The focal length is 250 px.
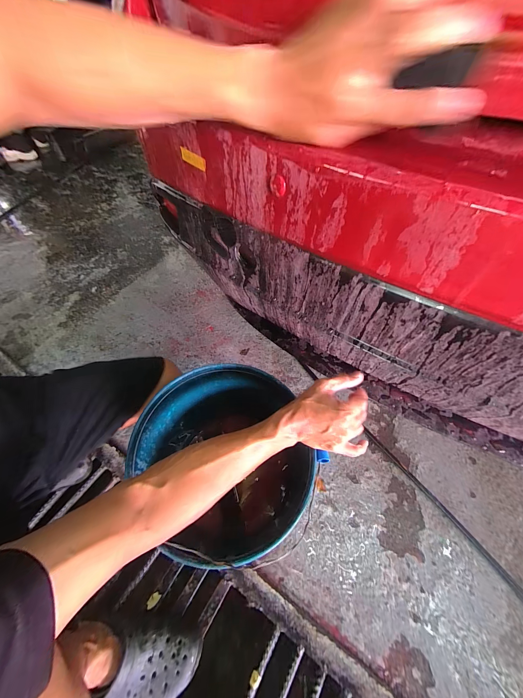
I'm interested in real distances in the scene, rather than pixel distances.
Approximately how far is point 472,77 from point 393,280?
16.9cm

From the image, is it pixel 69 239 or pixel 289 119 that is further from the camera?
pixel 69 239

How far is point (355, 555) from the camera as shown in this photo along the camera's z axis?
0.586 metres

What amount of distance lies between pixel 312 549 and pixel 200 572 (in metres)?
0.268

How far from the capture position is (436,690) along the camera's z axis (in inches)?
19.61

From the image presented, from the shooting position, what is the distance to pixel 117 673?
0.434m

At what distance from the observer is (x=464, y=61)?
19.0 centimetres

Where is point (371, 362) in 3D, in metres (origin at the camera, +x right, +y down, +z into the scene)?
(0.185, 0.023, 0.423)

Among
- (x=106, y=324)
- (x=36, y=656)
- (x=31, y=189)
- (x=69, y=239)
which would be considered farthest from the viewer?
(x=31, y=189)

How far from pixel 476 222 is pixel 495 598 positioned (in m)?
0.820

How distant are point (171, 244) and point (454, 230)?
1295 millimetres

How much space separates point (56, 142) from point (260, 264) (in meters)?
2.551

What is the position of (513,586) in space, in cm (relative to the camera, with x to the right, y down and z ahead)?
(57.7, 54.5, 57.9)

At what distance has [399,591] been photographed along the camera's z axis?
57.0 centimetres

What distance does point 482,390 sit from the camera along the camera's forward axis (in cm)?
34.7

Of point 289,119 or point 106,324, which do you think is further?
point 106,324

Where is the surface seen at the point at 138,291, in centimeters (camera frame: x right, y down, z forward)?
(-53.5, -25.0, 109.9)

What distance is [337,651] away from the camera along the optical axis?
0.512 metres

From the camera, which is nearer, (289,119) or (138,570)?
(289,119)

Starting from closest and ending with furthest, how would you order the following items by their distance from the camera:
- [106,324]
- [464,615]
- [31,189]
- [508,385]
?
[508,385]
[464,615]
[106,324]
[31,189]

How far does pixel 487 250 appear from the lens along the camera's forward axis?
0.239m

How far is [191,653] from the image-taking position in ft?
1.561

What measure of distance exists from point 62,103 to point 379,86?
28.7 centimetres
